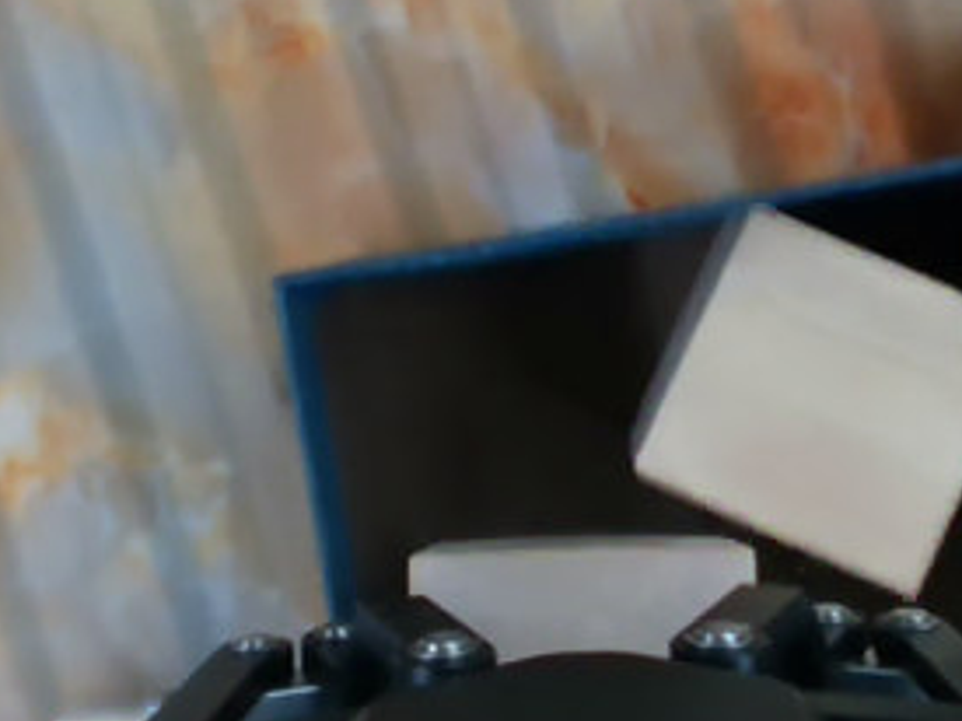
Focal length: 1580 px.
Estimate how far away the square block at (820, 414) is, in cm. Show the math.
Actual span ≈ 5.7 cm
Edges: (768, 532), (887, 263)
Span in pixels = √((887 − 768)² + (532 − 263)²) = 294 px
Depth = focal length × actual span ÷ span in pixels = 1580 × 5.7 ÷ 294 = 30.6 cm
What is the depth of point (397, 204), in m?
0.371
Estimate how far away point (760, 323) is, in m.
0.309
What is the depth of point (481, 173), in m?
0.370
